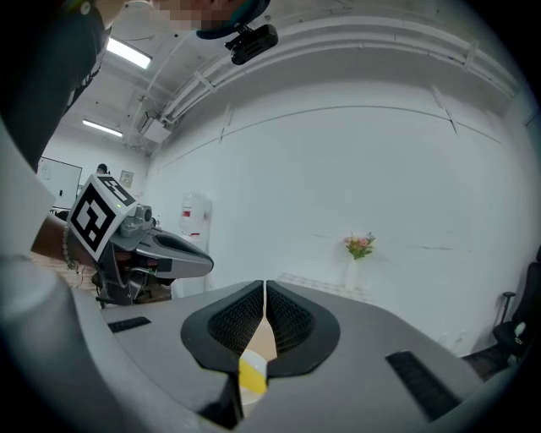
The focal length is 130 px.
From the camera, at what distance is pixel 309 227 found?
84.3 centimetres

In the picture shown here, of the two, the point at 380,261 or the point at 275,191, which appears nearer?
the point at 380,261

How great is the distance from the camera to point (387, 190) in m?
0.629

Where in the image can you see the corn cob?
[251,374]

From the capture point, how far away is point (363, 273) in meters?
0.649

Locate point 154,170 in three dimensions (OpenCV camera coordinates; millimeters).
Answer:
(-3218, -1284, 2715)

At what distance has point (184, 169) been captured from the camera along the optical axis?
174.3 cm

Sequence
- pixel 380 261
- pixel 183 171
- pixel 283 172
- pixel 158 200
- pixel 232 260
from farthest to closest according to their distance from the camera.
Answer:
pixel 158 200 → pixel 183 171 → pixel 232 260 → pixel 283 172 → pixel 380 261

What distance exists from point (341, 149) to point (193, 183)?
5.686 feet

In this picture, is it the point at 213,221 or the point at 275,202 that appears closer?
the point at 275,202

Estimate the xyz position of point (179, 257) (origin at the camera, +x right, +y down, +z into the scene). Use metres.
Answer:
(-0.115, 0.052, 0.139)

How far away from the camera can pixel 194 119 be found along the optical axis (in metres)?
1.920

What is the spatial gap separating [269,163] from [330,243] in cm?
78.5

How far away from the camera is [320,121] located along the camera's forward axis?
86.4 cm

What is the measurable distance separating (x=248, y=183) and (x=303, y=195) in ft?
1.705

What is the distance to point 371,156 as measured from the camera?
0.685 m

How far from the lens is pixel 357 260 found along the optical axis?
0.630 m

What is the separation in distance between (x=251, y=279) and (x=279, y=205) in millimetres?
663
